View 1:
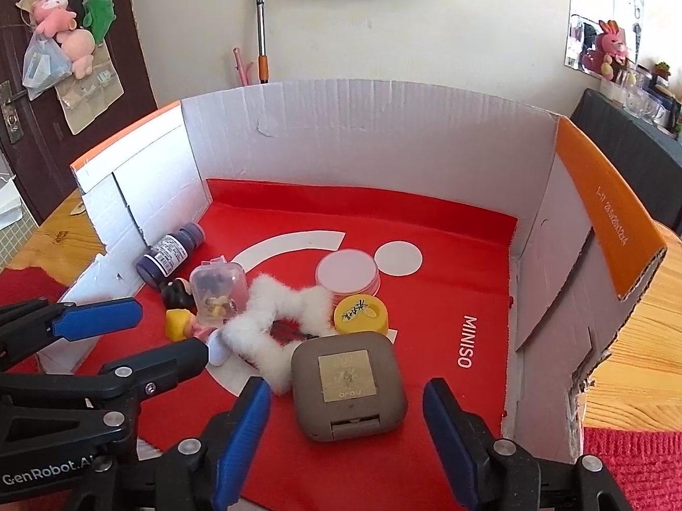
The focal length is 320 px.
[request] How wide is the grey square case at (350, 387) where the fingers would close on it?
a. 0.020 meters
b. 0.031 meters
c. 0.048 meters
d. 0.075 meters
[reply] c. 0.048 meters
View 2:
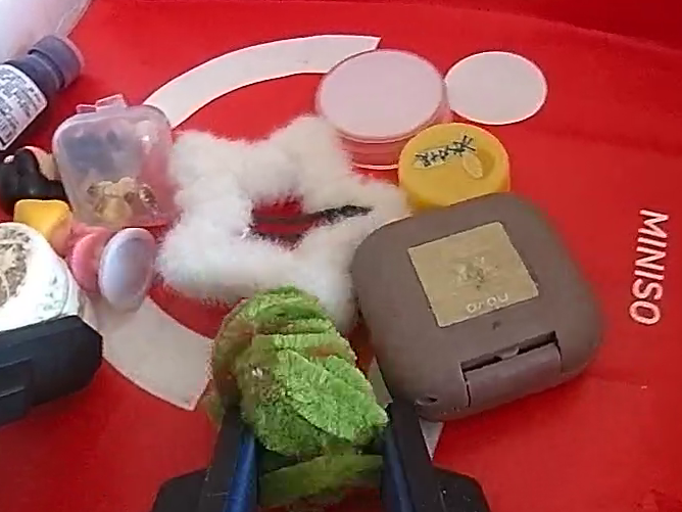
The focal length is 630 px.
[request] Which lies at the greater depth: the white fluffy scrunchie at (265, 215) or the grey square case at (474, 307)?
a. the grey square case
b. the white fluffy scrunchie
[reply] b. the white fluffy scrunchie
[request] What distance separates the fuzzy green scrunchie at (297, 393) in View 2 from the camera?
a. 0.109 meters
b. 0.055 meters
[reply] a. 0.109 meters
